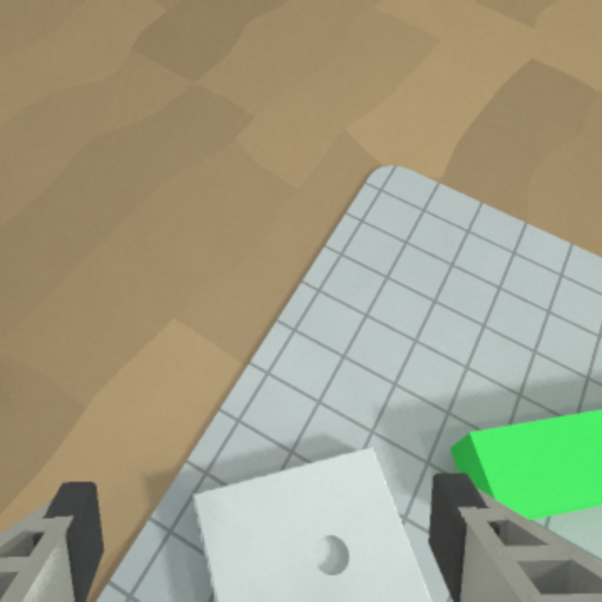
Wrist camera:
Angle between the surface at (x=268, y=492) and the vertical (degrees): 90
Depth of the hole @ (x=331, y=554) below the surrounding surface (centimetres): 0.4
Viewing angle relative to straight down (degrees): 32
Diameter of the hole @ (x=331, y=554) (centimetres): 1.1
